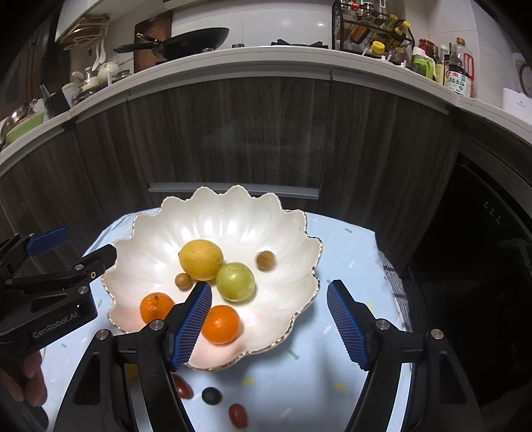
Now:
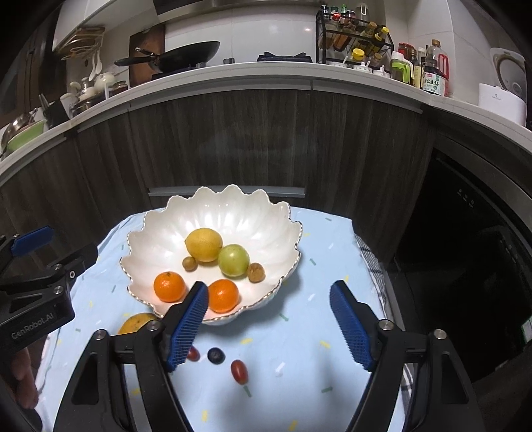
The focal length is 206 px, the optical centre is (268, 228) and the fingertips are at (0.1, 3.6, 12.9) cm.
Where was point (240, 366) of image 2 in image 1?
[240, 410]
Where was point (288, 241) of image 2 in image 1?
[303, 261]
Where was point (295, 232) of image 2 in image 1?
[312, 251]
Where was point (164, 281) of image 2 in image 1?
[151, 307]
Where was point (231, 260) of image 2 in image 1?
[231, 284]
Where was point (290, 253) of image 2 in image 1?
[305, 277]
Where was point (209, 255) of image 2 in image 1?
[206, 274]
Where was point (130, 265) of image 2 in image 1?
[113, 282]
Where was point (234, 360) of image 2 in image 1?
[233, 404]
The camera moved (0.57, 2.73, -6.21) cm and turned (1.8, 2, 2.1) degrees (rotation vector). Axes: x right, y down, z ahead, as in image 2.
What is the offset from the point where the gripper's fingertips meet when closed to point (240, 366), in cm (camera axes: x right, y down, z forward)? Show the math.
In image 1: (240, 410)
Lens distortion: too large to triangulate
Estimated depth ≈ 19.6 cm
Right of the camera ≈ -3.2 cm
Down from the camera ≈ 15.8 cm
Offset = (right, down, depth) - fingertips = (-3.2, 15.8, 19.6) - (0.1, 3.6, 12.9) = (-3.3, 12.2, 6.7) cm
Is that point where the fingertips would close? no
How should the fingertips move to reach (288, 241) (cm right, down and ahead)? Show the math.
In image 1: (303, 261)
Lens distortion: small
With the camera's turn undone = (303, 261) rotated by (-1.8, -2, -2.1) degrees = (297, 266)
Disparity in y = 266 - 241 = 25 px
Pixels from centre = 266 - 228 = 38 px
Depth = (focal length * move down - pixels from centre * move ahead) / disparity = (206 * 2.73 - 38 * (-6.21)) / 25 = (562.38 - (-235.98)) / 25 = 798.36 / 25 = 31.9 cm
Right of the camera = (x - centre x) * depth / focal length = (288 - 268) * 31.9 / 206 = 3.1 cm
Down from the camera = (y - centre y) * depth / focal length = (241 - 228) * 31.9 / 206 = 2.0 cm
Offset = (right, down, depth) - fingertips = (3.1, 2.0, 31.9) - (0.1, 3.6, 12.9) = (3.0, -1.6, 19.0) cm
Is that point where the fingertips would close? no
